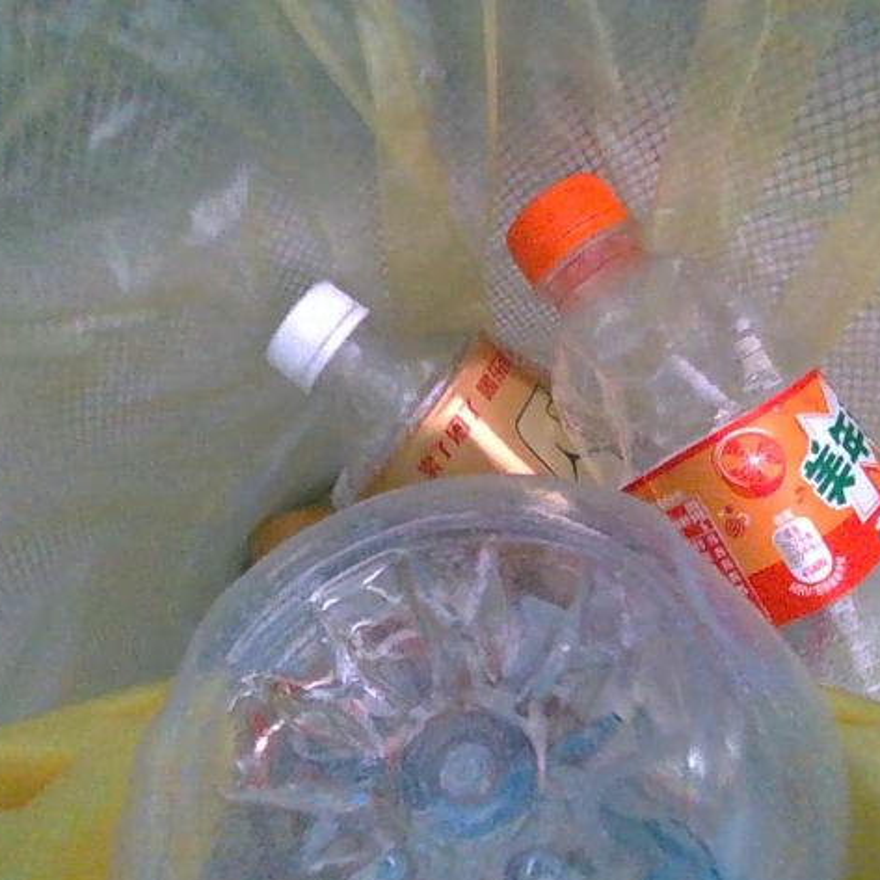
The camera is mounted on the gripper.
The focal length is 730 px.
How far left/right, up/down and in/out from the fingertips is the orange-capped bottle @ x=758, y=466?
5.5 centimetres right, 0.2 centimetres up, 6.3 centimetres forward
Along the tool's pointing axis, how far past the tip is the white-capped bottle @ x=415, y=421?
10.3 centimetres
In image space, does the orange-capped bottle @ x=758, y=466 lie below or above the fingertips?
above
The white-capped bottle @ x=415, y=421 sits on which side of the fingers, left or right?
left
